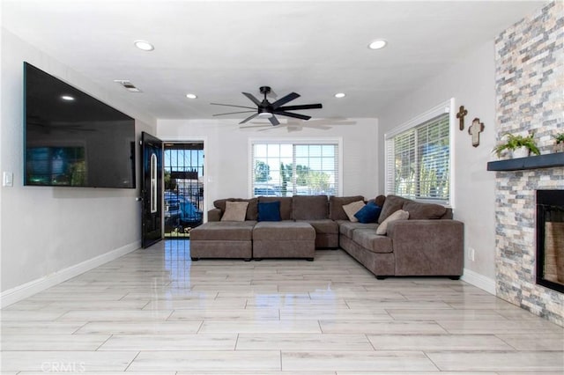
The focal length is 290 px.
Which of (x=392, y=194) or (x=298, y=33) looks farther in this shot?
(x=392, y=194)

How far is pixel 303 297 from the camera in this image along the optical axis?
2.74 meters

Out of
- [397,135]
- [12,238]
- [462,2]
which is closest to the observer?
[462,2]

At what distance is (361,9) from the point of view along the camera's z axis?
90.7 inches

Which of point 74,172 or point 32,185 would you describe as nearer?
point 32,185

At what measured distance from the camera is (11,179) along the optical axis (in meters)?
2.60

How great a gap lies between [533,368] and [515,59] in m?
2.47

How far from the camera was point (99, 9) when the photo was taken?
2279mm

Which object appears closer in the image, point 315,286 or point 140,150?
point 315,286

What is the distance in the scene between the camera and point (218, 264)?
13.3 ft

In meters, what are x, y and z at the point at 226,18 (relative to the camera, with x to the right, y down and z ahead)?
(-0.47, -1.43, 2.41)

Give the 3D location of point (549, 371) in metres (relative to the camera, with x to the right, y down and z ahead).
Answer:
(1.54, 1.06, 1.65)

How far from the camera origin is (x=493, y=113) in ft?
9.36

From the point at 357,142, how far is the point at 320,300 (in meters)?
4.09

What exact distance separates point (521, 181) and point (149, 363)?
10.5ft

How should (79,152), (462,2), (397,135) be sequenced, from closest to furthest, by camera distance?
(462,2) < (79,152) < (397,135)

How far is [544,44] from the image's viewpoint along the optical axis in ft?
7.60

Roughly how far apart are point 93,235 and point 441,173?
4.77 meters

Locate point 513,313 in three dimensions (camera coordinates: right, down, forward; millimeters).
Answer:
(1926, 1053, 2389)

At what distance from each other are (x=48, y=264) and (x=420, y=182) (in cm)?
493

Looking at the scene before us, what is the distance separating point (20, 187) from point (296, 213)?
395 cm

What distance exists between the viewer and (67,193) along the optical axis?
3.37 metres

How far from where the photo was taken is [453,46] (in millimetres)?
2936
